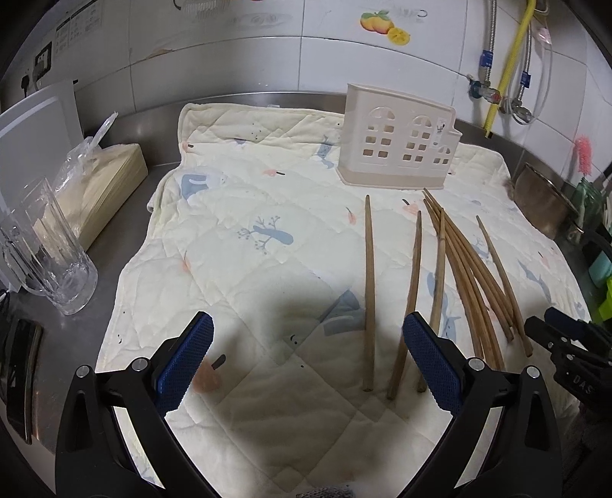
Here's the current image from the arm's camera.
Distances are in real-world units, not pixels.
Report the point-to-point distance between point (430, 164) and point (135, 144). Straight line: 51 cm.
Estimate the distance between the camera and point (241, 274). 21 cm from the camera.
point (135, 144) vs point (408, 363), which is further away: It's point (135, 144).
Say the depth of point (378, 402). About 13 cm from the camera.
